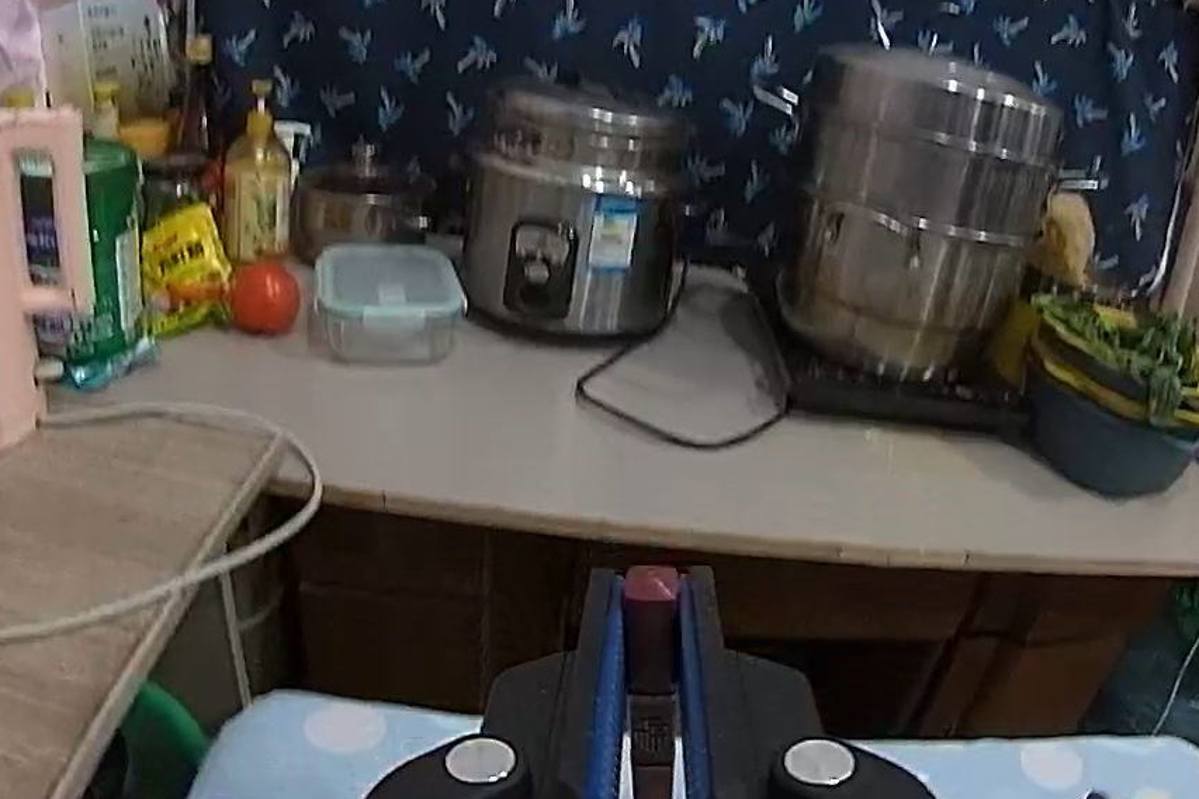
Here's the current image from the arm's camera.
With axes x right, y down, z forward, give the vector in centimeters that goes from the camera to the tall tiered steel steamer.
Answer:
25.3, -16.0, 79.4
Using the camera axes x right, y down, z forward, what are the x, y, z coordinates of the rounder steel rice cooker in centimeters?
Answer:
-7.2, -13.8, 86.8
